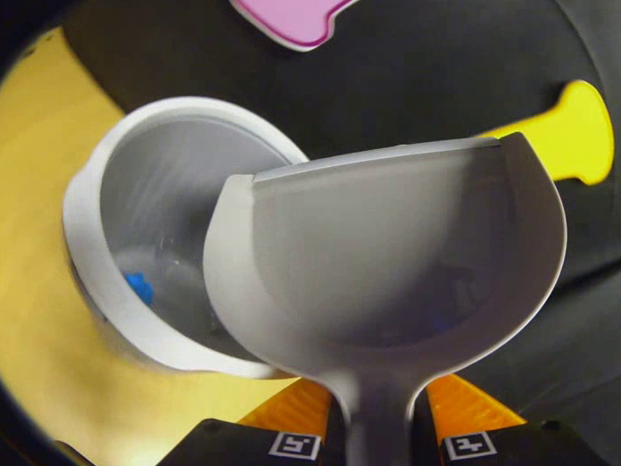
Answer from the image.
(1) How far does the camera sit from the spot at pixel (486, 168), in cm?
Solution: I'd estimate 14.0cm.
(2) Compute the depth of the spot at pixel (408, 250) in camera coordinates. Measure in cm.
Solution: 14.5cm.
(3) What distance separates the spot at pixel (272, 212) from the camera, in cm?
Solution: 17.7cm, roughly.
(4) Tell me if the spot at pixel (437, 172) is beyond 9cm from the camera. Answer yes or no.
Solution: yes
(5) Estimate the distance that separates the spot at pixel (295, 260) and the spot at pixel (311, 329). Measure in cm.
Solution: It's about 4.6cm.
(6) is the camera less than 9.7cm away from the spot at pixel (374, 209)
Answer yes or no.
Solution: no
